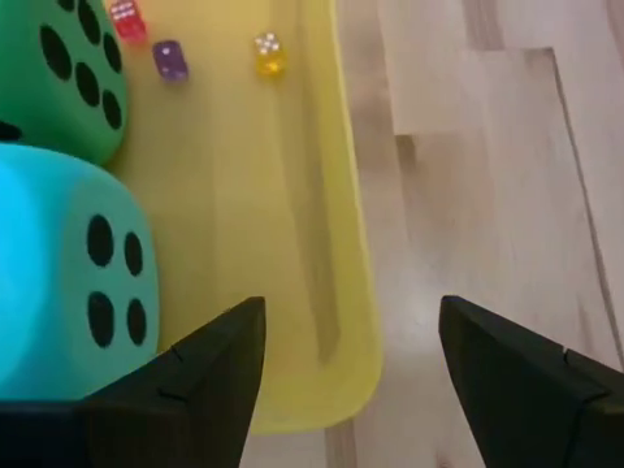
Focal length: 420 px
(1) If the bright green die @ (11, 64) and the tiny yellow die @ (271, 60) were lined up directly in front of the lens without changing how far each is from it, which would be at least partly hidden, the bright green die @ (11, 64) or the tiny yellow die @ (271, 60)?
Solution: The tiny yellow die
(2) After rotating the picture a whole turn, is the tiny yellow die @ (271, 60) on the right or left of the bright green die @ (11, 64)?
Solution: Right
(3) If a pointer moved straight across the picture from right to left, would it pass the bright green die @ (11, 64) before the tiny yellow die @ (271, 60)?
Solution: No
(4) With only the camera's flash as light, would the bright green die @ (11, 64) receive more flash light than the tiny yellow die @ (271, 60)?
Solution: Yes
